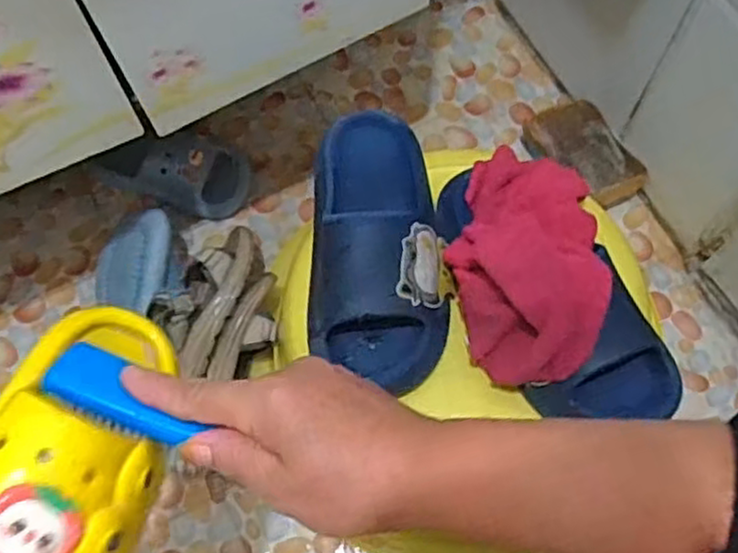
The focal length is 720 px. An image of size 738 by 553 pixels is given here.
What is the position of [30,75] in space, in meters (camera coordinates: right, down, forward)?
(-0.236, -0.140, 0.518)

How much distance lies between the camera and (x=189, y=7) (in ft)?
1.729

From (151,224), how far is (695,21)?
1.878 feet

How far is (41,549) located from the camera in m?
0.294

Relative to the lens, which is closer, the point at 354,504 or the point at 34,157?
the point at 354,504

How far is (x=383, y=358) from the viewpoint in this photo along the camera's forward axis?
1.998ft

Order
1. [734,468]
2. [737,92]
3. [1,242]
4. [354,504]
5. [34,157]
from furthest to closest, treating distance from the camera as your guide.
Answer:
[1,242], [737,92], [34,157], [354,504], [734,468]

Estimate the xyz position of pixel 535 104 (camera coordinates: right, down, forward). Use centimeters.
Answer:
(21.4, -22.0, 92.6)

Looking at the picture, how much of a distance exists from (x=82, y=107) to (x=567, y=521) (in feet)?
1.532

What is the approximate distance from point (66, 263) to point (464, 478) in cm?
68.6

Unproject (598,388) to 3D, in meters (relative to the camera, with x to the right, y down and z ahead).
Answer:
(0.185, 0.091, 0.573)

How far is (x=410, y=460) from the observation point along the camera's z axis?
0.307 metres

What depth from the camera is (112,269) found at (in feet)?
2.586

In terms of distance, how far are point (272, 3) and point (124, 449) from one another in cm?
37.2

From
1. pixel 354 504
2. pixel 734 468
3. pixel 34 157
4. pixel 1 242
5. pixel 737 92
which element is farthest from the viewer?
pixel 1 242

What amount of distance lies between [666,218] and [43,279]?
72.8 cm

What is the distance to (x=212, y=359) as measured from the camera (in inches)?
28.74

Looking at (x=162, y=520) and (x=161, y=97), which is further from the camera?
(x=162, y=520)

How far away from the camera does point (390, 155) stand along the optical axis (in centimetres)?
66.8

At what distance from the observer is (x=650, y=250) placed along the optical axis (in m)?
0.835

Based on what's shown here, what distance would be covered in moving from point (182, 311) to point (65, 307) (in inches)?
8.80

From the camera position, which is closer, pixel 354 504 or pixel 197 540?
pixel 354 504

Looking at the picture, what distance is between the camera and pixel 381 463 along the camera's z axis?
307 millimetres
